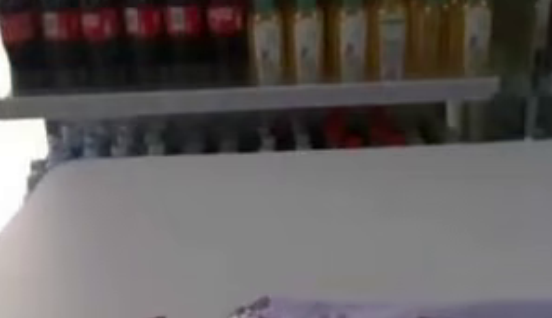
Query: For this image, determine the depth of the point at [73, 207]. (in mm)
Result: 475mm
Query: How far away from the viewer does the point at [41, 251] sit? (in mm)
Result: 412mm
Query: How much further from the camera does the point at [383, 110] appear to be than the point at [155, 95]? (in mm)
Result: 250mm
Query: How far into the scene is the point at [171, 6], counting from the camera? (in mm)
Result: 1046mm
